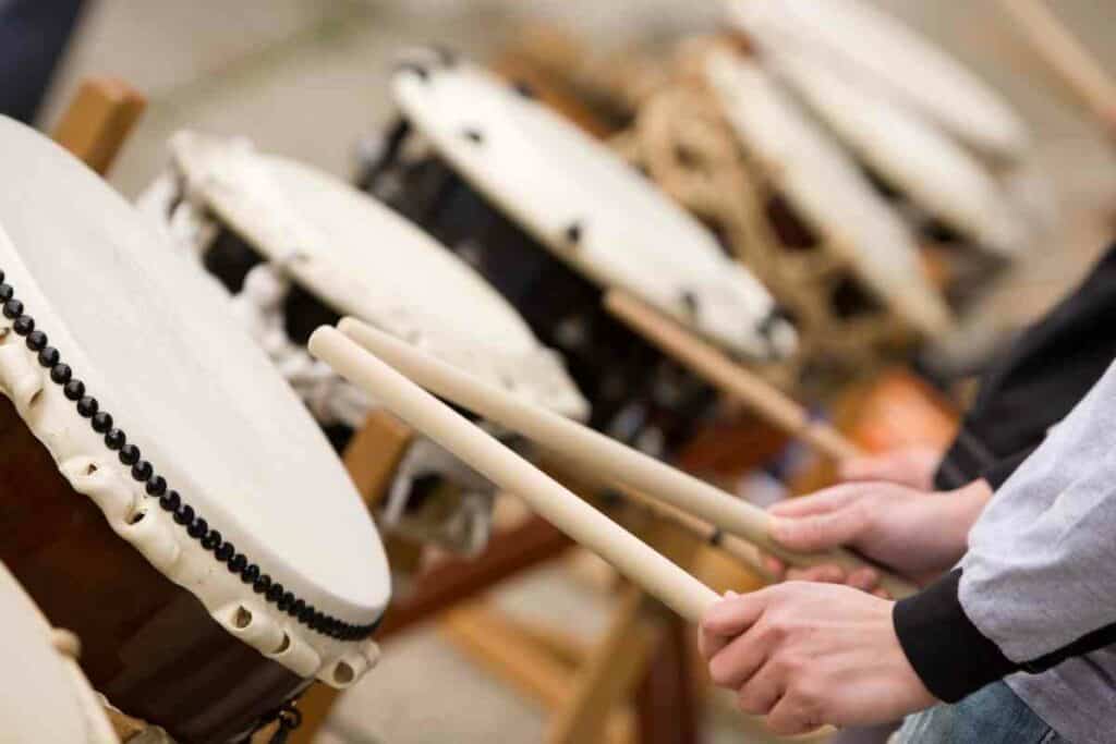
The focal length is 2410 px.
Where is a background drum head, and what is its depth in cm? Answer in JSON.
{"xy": [589, 203], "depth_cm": 210.7}
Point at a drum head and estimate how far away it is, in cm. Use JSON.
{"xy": [373, 266], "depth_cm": 186.4}
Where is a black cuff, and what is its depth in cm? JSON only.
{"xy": [946, 643], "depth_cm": 140.8}
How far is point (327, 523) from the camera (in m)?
1.563
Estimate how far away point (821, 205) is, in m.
2.495
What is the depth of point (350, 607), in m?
1.527
